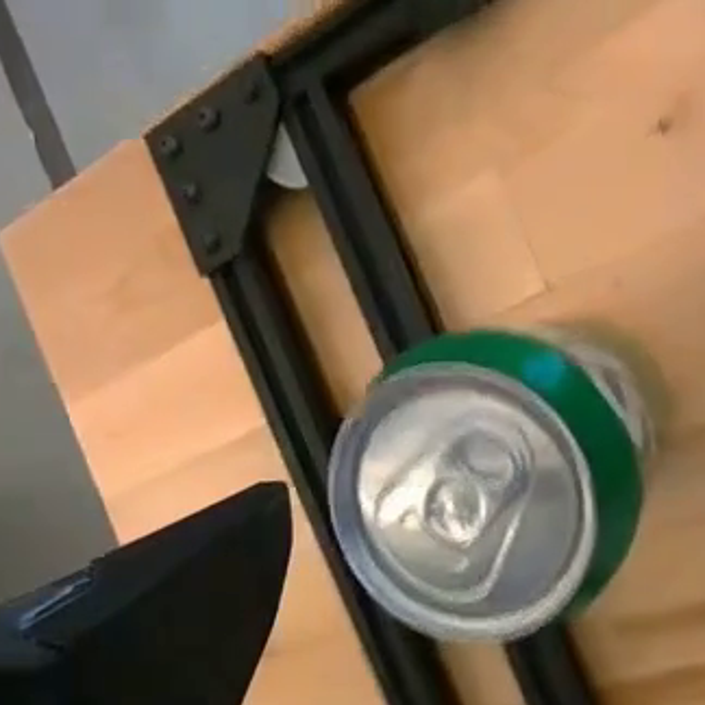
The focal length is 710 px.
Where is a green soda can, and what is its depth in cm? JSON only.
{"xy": [464, 505], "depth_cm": 13.6}
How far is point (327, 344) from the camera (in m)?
0.278
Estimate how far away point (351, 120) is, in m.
0.259
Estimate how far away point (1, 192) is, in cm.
145.4
